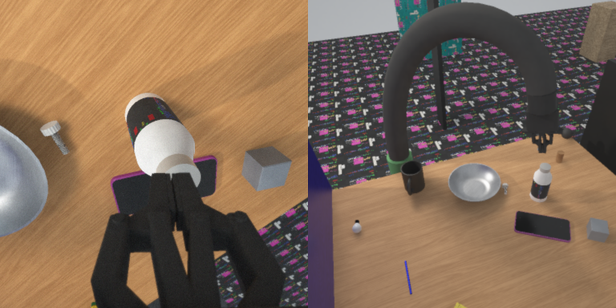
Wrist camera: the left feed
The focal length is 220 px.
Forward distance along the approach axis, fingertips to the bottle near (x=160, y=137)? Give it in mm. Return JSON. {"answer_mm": 60}
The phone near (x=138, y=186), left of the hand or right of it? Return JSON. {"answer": "left"}
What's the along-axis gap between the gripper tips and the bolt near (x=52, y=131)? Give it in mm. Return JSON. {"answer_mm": 120}
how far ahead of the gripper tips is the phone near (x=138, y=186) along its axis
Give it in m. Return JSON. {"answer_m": 0.152}
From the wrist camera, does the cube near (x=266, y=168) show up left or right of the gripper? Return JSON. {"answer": "right"}
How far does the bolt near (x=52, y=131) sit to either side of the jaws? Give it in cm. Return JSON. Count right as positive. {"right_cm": -11.0}
